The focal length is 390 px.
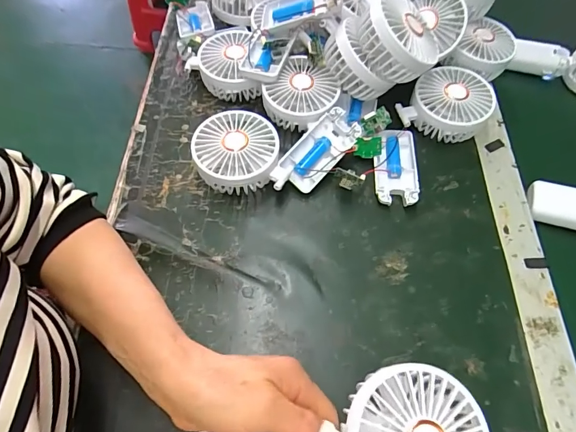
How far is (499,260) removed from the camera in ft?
1.27

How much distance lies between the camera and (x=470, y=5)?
46.9 cm

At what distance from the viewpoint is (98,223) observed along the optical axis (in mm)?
322

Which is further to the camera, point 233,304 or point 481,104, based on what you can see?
point 481,104

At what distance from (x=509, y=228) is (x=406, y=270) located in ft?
0.40

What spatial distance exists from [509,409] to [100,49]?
1893mm

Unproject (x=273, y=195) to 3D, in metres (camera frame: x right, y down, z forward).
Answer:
(-0.015, -0.021, 0.412)

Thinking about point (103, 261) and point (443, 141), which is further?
point (443, 141)

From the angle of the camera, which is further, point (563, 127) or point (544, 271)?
point (563, 127)

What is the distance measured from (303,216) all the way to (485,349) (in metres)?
0.20

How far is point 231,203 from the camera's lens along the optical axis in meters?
0.41

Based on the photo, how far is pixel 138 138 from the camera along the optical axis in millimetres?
453

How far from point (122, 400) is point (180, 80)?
1.215 feet

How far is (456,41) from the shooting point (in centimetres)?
43.7

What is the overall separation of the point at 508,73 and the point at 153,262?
1.817ft

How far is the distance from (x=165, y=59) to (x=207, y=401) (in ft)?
1.49

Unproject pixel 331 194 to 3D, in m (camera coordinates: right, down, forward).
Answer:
(0.047, -0.023, 0.417)

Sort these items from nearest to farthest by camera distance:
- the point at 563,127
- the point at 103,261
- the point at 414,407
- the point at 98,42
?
the point at 414,407 → the point at 103,261 → the point at 563,127 → the point at 98,42

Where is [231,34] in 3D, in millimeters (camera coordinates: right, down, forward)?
(-68, -220, 475)

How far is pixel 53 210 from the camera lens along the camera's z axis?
30.0cm

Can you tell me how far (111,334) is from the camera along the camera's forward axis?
26.9cm

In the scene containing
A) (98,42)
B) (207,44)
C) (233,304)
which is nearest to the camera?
(233,304)

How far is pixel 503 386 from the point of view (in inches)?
13.00
